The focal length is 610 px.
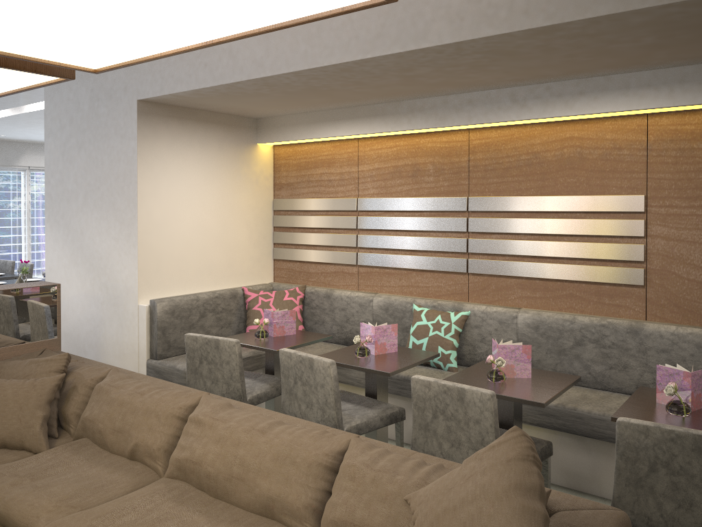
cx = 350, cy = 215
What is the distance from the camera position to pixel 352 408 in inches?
119

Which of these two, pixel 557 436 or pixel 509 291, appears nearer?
pixel 557 436

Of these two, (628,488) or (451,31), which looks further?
(451,31)

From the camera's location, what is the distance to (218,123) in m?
4.59

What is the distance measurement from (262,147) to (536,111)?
90.9 inches

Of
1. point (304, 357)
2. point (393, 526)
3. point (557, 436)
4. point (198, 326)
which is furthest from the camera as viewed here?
point (198, 326)

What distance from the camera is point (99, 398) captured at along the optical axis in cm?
277

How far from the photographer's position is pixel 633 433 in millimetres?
1998

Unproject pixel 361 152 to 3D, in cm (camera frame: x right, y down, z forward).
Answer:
(8, -47, 451)

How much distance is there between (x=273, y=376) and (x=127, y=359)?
119cm

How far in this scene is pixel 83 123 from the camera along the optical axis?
444 cm

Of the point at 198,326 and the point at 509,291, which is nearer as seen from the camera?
the point at 509,291

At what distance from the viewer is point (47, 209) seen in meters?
4.77

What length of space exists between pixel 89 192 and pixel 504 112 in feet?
9.69

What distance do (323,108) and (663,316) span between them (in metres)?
2.56

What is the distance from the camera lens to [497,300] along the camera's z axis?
388 centimetres

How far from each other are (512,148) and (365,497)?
99.6 inches

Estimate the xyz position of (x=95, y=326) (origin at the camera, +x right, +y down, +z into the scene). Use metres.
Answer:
(-1.84, 0.80, 4.37)

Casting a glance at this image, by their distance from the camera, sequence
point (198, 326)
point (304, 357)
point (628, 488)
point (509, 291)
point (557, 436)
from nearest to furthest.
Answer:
point (628, 488)
point (304, 357)
point (557, 436)
point (509, 291)
point (198, 326)

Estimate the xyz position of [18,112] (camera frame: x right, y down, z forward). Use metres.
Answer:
(-3.71, -1.15, 6.76)

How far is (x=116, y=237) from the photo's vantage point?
13.8 feet

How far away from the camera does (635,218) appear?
338cm

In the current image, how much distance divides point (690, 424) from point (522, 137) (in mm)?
1974
